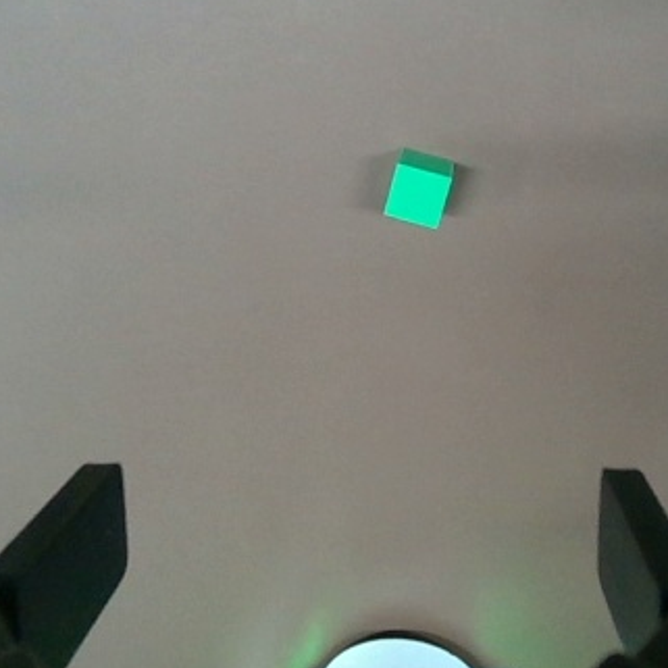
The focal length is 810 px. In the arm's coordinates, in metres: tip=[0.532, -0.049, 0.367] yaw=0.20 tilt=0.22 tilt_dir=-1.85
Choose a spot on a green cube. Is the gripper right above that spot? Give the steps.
Green cube: pixel (419, 190)
Spot straight below the gripper: (456, 148)
Error right in the image ≈ -0.020 m
Error up in the image ≈ -0.019 m
Image right, in the arm's axes = (cos(yaw), sin(yaw)) = (cos(0.20), sin(0.20)) = (0.980, 0.199)
Image up, in the arm's axes = (-sin(yaw), cos(yaw)) = (-0.199, 0.980)
Move = error right × image right + error up × image up = -0.020 × (0.980, 0.199) + (-0.019) × (-0.199, 0.980) = (-0.016, -0.023) m
Target = tip + move = (0.532, -0.049) + (-0.016, -0.023) = (0.516, -0.072) m
Distance to move = √((-0.016)² + (-0.023)²) = 0.028 m
Lined up (within 0.02 m)? 0.028 ≥ 0.02, so no
